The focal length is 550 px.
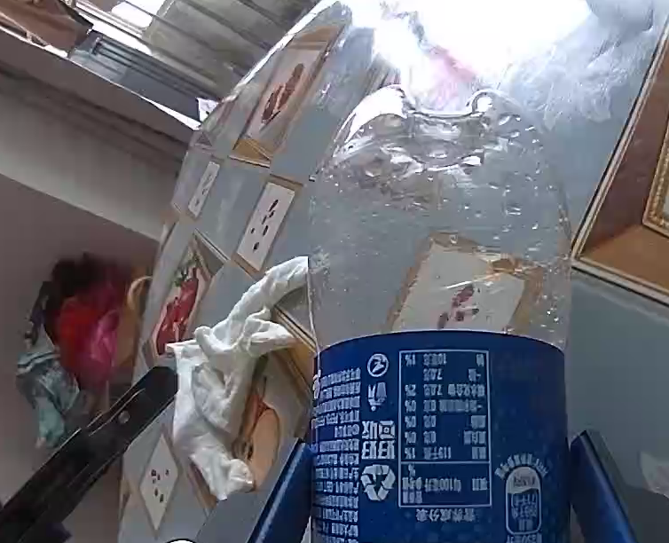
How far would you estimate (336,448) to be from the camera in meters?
0.106

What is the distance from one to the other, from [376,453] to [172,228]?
0.545 m

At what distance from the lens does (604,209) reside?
0.155 metres

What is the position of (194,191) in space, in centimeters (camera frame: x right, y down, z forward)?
(-15.5, -8.8, 58.4)

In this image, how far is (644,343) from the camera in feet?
0.421

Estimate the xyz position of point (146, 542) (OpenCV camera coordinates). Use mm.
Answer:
(-154, 202, 369)

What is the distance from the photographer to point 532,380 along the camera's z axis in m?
0.101

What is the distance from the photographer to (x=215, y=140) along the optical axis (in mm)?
597

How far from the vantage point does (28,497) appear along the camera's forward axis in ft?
0.638

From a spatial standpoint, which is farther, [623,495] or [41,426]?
[41,426]

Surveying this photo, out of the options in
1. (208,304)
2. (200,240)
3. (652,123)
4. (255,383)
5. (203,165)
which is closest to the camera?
(652,123)

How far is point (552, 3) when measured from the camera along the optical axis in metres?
0.213

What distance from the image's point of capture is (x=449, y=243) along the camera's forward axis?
12.5cm

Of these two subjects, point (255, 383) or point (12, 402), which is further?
point (12, 402)

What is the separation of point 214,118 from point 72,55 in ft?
4.404

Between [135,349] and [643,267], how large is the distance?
4.014ft

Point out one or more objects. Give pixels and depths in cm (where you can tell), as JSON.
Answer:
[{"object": "empty clear plastic bottle", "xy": [440, 509]}, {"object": "cloth", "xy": [218, 385], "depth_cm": 33.3}]

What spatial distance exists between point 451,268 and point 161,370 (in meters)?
0.209
